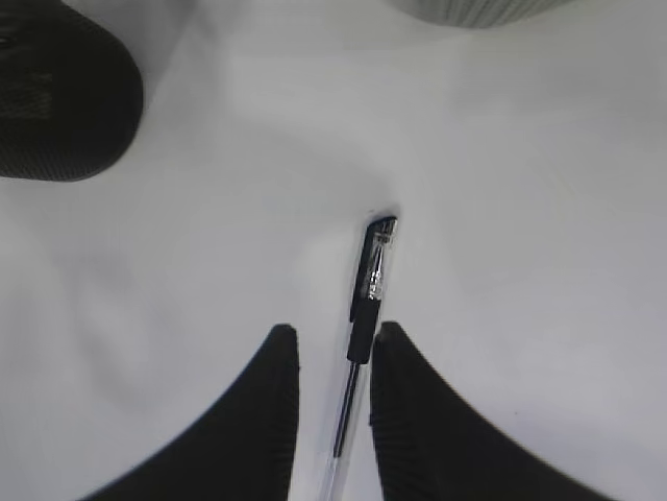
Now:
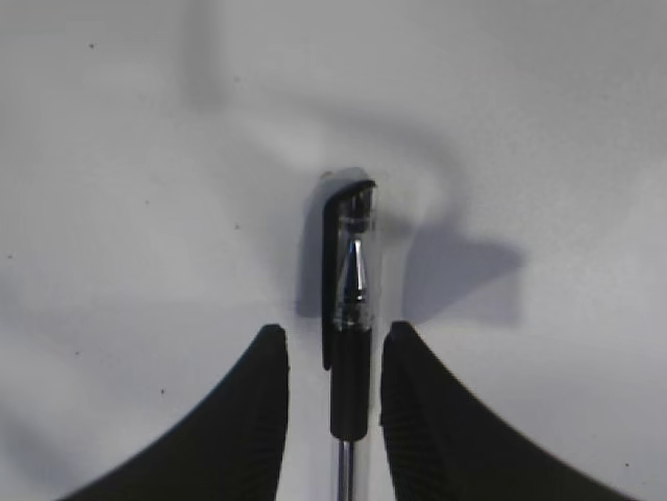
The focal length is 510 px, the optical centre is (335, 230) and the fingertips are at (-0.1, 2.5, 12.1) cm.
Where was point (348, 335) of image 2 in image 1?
[368, 299]
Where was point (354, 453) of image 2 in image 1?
[359, 372]
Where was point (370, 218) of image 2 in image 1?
[391, 236]
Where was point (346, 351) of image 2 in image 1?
[365, 308]
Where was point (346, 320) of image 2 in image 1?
[368, 291]
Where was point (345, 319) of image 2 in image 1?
[368, 291]
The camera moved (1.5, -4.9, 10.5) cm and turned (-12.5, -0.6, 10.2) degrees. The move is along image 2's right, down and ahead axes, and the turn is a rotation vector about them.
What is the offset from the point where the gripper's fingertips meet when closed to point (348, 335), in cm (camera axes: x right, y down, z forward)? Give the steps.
Match in image 1: (368, 299)
Lens distortion: small
Corrected for the turn = (368, 299) rotated by (12.5, 0.6, -10.2) degrees = (375, 180)
Disparity in y = 180 - 335 = -155 px
Pixels from centre = 180 - 230 = -50 px
Depth = (focal length × move down - pixels from centre × move ahead) / disparity = (510 × (-4.9) - (-50) × 10.5) / (-155) = (-2499 - (-525)) / (-155) = -1974 / (-155) = 12.7 cm
Right of the camera = (x - centre x) × depth / focal length = (348 - 335) × 12.7 / 510 = 0.3 cm
Down from the camera = (y - centre y) × depth / focal length = (335 - 230) × 12.7 / 510 = 2.6 cm
From the fingertips = (right, down, depth) - fingertips = (0.3, 2.6, 12.7) - (-0.1, 2.5, 12.1) = (0.4, 0.1, 0.6) cm
Between the fingers? maybe
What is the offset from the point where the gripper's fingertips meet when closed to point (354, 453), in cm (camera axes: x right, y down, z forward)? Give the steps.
Match in image 1: (359, 372)
Lens distortion: small
Corrected for the turn = (359, 372) rotated by (12.5, 0.6, -10.2) degrees = (378, 251)
Disparity in y = 251 - 453 = -202 px
Pixels from centre = 251 - 230 = 21 px
Depth = (focal length × move down - pixels from centre × move ahead) / disparity = (510 × (-4.9) - 21 × 10.5) / (-202) = (-2499 - 220.5) / (-202) = -2719.5 / (-202) = 13.5 cm
Right of the camera = (x - centre x) × depth / focal length = (354 - 335) × 13.5 / 510 = 0.5 cm
Down from the camera = (y - centre y) × depth / focal length = (453 - 230) × 13.5 / 510 = 5.9 cm
From the fingertips = (right, down, depth) - fingertips = (0.5, 5.9, 13.5) - (-0.1, 2.5, 12.1) = (0.6, 3.4, 1.4) cm
Between the fingers? no
